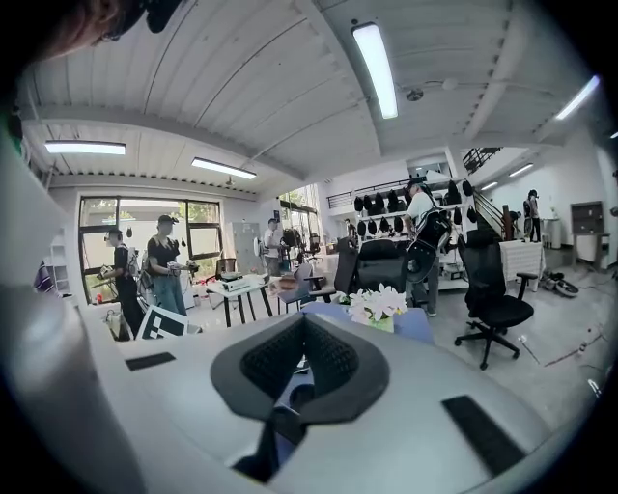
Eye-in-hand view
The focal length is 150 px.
From this vantage point, how far off is point (265,119) in centimeters? Round it. Don't use digits.
Answer: One hundred sixty-two centimetres
From the camera's point of view, which is nearer: point (228,204) or point (281,111)?
Answer: Point (281,111)
Would point (338,133) be more than 89 centimetres from the camera in this shot?
Answer: Yes
Distance of point (192,302) from the lens in centimeters? Round it. Don't use digits.
Answer: Two hundred sixty-five centimetres
the camera and point (222,298) less than 600 centimetres apart?
Answer: Yes
What's the distance from my viewpoint to point (289,283) in centimeters? Round it. Don't use digits.
Answer: Three hundred thirty-eight centimetres
